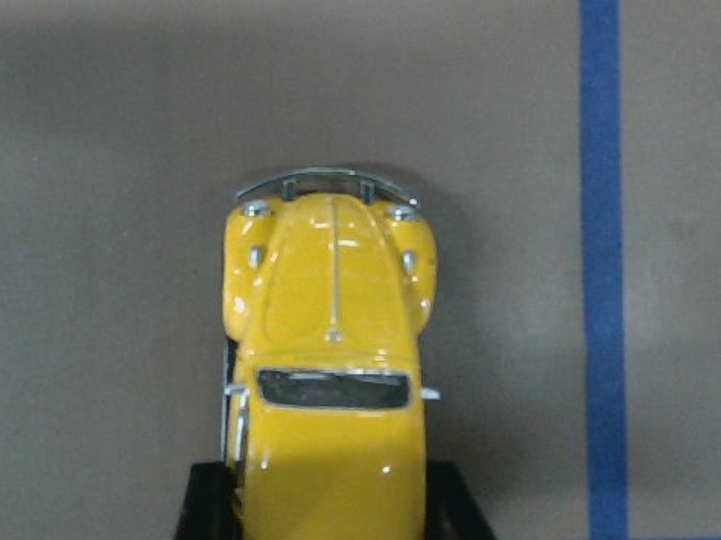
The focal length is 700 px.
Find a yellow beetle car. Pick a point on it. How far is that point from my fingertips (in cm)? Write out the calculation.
Where the fingertips would meet: at (330, 498), depth ≈ 16.0 cm
Yellow beetle car: at (330, 259), depth ≈ 14.7 cm
Forward = object depth − fingertip depth = 14.7 − 16.0 = -1.3 cm
Right of the fingertips ≈ -0.1 cm
Down from the fingertips ≈ -5.5 cm
Distance = √(forward² + right² + down²) = √((-1.3)² + (-0.1)² + (-5.5)²) = 5.7 cm
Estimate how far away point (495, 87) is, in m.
0.183
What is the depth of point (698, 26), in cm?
18.3
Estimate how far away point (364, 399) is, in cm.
13.6
